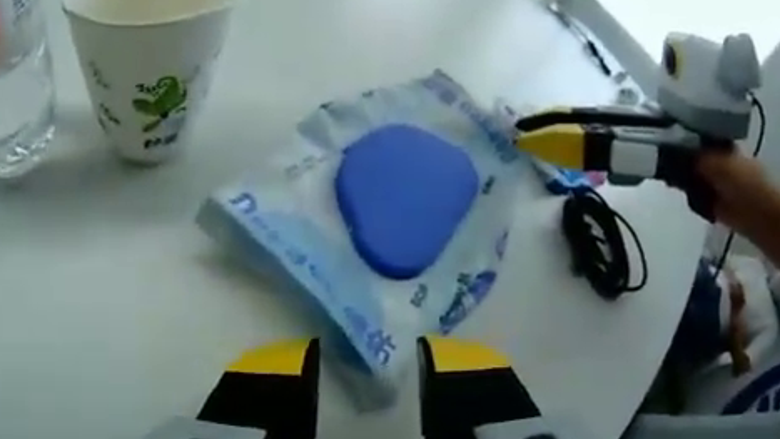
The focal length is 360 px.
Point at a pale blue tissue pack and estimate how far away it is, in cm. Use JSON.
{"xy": [279, 219], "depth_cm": 14.4}
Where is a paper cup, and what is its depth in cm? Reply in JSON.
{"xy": [149, 12], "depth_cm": 12.6}
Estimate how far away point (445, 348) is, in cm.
10.2
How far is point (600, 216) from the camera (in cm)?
28.6
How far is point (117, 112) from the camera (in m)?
0.11
